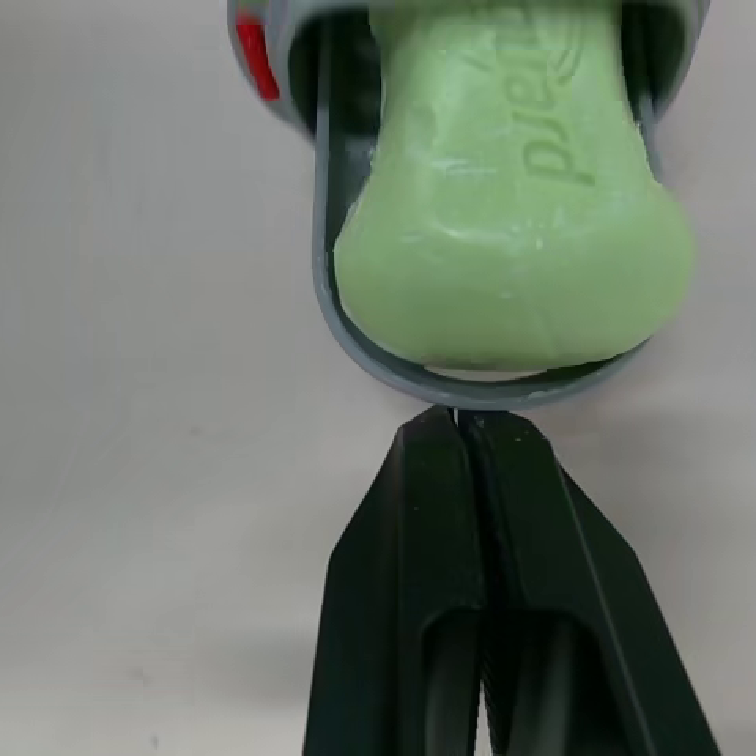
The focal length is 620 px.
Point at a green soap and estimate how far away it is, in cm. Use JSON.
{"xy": [512, 240], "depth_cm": 7.1}
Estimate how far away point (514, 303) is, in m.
0.072
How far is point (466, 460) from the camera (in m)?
0.075
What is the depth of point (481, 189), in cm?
7.2
